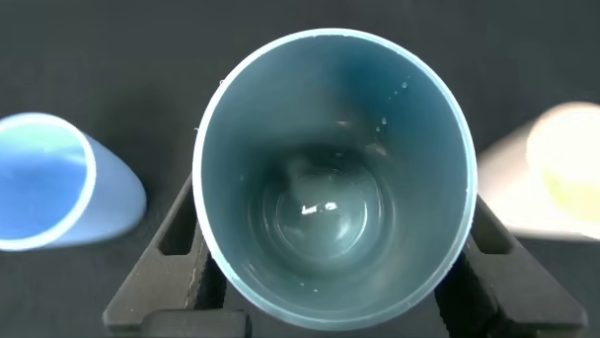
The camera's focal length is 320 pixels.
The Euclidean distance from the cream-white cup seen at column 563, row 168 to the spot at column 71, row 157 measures 32.4 centimeters.
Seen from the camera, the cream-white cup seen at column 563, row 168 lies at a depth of 19.1 centimeters.
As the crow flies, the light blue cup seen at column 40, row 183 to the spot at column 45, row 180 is 0.4 centimeters.
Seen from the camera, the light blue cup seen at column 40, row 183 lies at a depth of 21.9 centimeters.
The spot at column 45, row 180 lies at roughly 22.2 centimeters from the camera.
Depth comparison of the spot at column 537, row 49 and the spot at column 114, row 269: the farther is the spot at column 537, row 49.
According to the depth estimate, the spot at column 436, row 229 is 8.3 centimeters from the camera.
